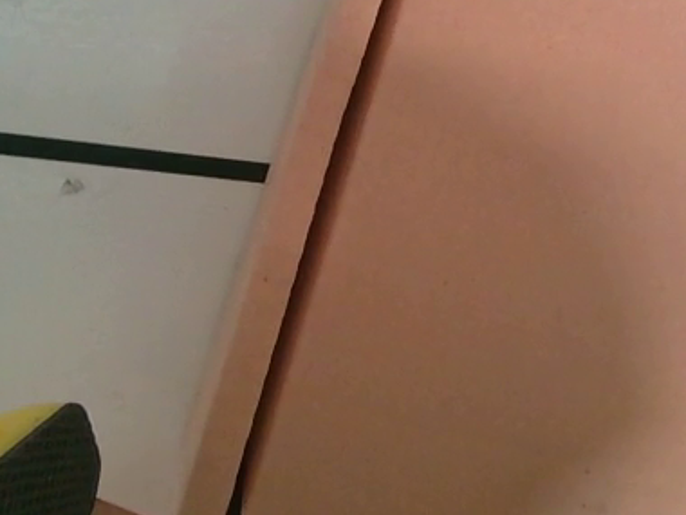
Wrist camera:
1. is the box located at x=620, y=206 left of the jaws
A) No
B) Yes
A
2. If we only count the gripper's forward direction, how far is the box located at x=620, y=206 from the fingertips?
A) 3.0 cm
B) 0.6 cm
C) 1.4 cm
A
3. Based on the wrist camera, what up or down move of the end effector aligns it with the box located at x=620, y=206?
Up: 1.8 cm
